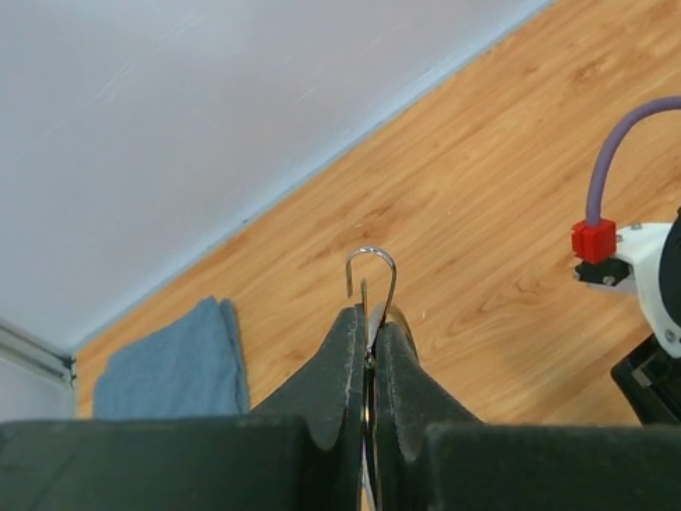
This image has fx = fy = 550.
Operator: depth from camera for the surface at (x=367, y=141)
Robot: It's roughly 736 mm from the lens.
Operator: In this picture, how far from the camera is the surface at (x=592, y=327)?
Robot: Roughly 440 mm from the viewpoint.
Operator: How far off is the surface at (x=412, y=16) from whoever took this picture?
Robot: Around 692 mm.
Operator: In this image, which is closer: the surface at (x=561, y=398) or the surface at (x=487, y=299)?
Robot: The surface at (x=561, y=398) is nearer the lens.
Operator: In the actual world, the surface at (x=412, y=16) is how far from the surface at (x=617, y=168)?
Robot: 334 mm
